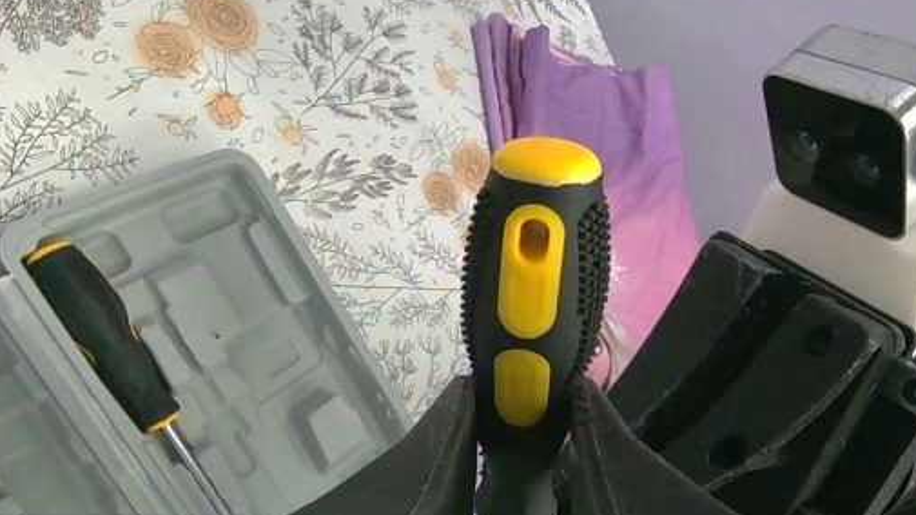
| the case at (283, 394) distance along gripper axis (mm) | 109 |
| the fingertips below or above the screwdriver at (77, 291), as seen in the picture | below |
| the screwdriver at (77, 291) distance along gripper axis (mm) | 99 |
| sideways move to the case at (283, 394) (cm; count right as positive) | -12 |
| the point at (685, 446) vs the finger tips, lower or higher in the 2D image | lower |
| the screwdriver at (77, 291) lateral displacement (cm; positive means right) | -18 |
